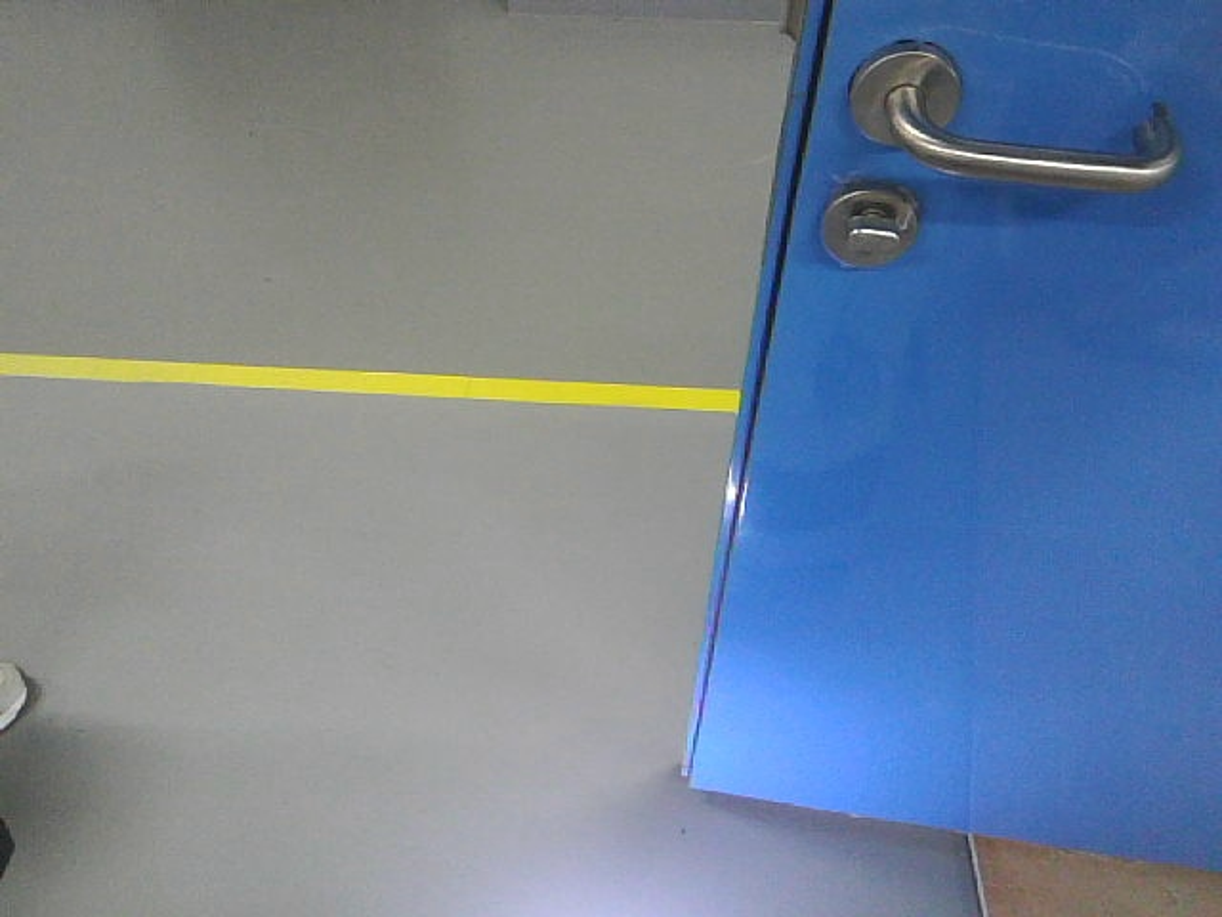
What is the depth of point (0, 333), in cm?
182.2
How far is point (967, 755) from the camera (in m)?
1.050
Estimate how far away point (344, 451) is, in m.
1.662
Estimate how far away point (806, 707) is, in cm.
102.3
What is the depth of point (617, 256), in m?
2.017
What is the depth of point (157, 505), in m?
1.617
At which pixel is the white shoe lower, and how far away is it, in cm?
(14, 688), 131.7 cm
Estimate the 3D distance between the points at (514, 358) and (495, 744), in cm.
77.5
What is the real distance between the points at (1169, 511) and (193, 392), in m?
1.624
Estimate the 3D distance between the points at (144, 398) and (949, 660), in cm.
152.2
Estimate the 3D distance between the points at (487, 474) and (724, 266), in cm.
71.3
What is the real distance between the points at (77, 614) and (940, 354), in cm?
138.9
